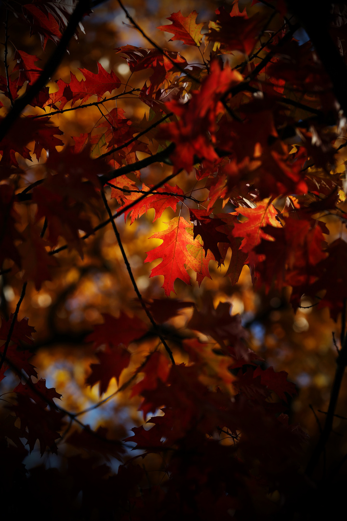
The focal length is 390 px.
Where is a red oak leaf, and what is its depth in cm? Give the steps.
Pixel: (198, 118)
Opposite edges: (176, 167), (226, 66)
Apparent size = √((226 - 176)² + (167 - 66)²) = 113 px
Physical size ≈ 17.0 cm
Depth = focal length · physical size / apparent size = 390 · 17.0 / 113 = 58.7 cm
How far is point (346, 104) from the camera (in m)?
0.57
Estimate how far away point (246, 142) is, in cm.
57.5
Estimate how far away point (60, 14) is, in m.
0.85
